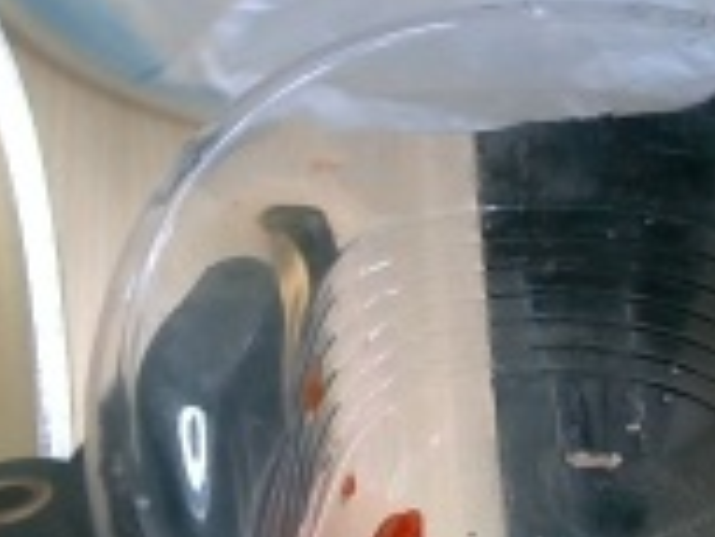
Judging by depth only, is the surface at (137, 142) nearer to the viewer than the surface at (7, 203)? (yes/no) No.
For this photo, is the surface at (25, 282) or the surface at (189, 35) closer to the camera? The surface at (25, 282).
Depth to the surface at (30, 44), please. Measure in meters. Around 0.334m.
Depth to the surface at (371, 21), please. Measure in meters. Around 0.273m.
